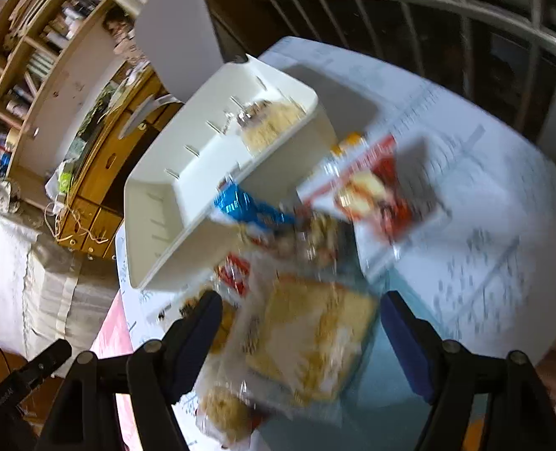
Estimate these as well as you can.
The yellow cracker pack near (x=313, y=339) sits 0.207 m from the camera.
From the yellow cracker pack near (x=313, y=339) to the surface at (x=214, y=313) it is 0.133 m.
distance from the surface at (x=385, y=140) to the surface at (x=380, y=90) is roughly 0.147 m
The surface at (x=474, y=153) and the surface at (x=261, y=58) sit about 0.468 m from each other.
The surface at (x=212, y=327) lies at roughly 0.100 m from the camera.
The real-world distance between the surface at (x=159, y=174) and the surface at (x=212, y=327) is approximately 0.423 m.
